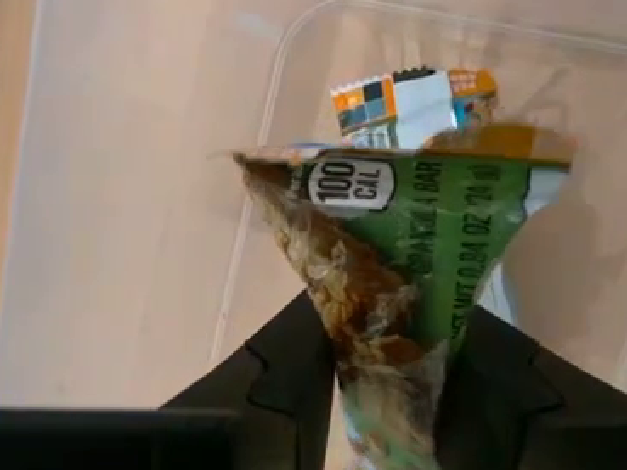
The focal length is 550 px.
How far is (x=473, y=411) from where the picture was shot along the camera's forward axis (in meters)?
0.07

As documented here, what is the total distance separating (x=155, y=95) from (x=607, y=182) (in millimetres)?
140

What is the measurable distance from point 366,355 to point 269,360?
1.4 cm

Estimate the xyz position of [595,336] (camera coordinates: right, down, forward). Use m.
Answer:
(0.072, 0.026, 0.140)

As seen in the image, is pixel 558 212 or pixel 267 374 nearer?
pixel 267 374

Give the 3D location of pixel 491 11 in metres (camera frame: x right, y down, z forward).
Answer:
(0.047, -0.059, 0.142)

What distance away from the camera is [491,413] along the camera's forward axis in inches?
2.68

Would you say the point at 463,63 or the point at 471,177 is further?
the point at 463,63

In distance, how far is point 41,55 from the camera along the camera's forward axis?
20.2 cm

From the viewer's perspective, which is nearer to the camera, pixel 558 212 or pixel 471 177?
pixel 471 177

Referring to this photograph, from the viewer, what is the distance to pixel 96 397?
0.684 feet

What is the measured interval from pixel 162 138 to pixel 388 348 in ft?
0.44

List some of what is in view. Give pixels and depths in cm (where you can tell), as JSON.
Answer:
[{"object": "green-wrapped granola bar", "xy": [408, 236], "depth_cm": 6.9}, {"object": "clear bin", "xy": [282, 48]}]

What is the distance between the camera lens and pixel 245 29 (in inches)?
6.66

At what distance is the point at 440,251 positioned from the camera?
0.07 meters

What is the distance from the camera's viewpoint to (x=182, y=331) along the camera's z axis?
188 mm

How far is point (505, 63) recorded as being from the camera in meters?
0.14

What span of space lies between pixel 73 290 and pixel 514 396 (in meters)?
0.18
